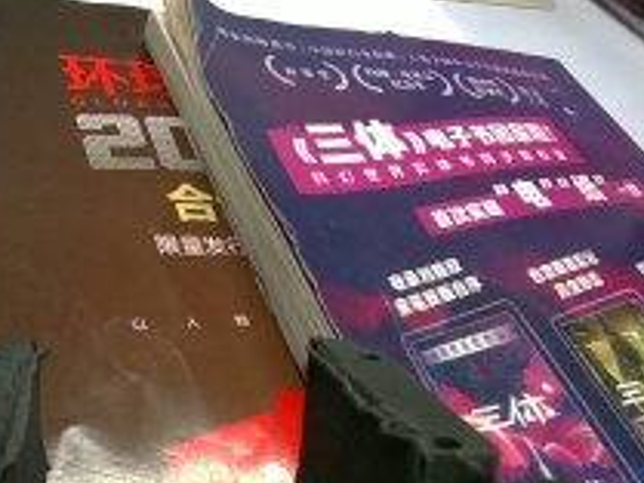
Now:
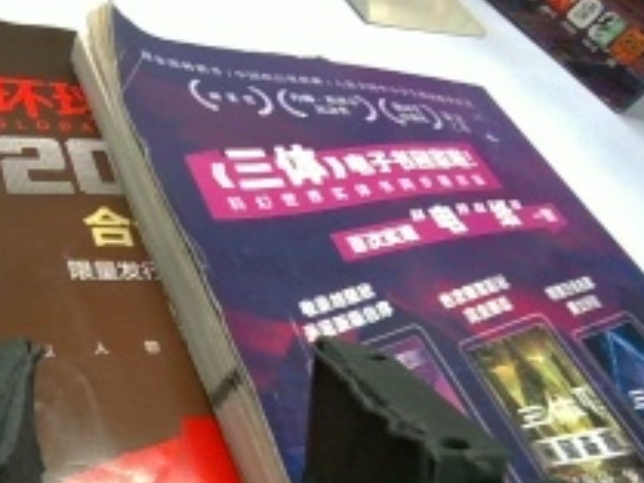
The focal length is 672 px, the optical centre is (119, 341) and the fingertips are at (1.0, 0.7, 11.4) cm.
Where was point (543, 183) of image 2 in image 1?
[626, 157]
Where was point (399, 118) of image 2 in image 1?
[475, 92]
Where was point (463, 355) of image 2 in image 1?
[556, 330]
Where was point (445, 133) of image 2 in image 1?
[522, 108]
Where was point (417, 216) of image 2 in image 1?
[500, 191]
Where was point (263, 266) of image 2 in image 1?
[350, 240]
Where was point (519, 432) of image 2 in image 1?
[618, 408]
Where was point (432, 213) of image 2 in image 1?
[515, 188]
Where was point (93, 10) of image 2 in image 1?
out of view
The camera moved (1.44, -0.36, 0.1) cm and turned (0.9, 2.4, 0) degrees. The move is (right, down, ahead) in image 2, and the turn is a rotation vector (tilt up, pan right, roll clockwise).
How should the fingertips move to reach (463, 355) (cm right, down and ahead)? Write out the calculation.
Same point in image 1: (556, 330)
Lens distortion: small
Without the rotation = (556, 330) rotated by (-0.9, -2.4, 0) degrees = (517, 341)
Parallax in x = 517 - 463 = 54 px
Pixels from centre = 517 - 119 = 398 px
Depth = (focal length × move right - pixels from centre × move ahead) / parallax = (672 × 1.44 - 398 × 0.1) / 54 = (967.68 - 39.8) / 54 = 927.88 / 54 = 17.2 cm
Right of the camera = (x - centre x) × depth / focal length = (463 - 119) × 17.2 / 672 = 8.8 cm
Down from the camera = (y - centre y) × depth / focal length = (355 - 341) × 17.2 / 672 = 0.4 cm
Offset = (right, down, depth) - fingertips = (8.8, 0.4, 17.2) - (1.0, 0.7, 11.4) = (7.8, -0.3, 5.8) cm
Between the fingers? no
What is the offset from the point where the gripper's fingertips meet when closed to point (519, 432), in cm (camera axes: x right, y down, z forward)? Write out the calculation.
Same point in image 1: (618, 408)
Lens distortion: small
Without the rotation = (618, 408) rotated by (-0.9, -2.4, 0) degrees = (576, 417)
Parallax in x = 576 - 519 = 57 px
Pixels from centre = 576 - 119 = 457 px
Depth = (focal length × move right - pixels from centre × move ahead) / parallax = (672 × 1.44 - 457 × 0.1) / 57 = (967.68 - 45.7) / 57 = 921.98 / 57 = 16.2 cm
Right of the camera = (x - centre x) × depth / focal length = (519 - 119) × 16.2 / 672 = 9.6 cm
Down from the camera = (y - centre y) × depth / focal length = (432 - 341) × 16.2 / 672 = 2.2 cm
Offset = (right, down, depth) - fingertips = (9.6, 2.2, 16.2) - (1.0, 0.7, 11.4) = (8.6, 1.5, 4.8) cm
Between the fingers? no
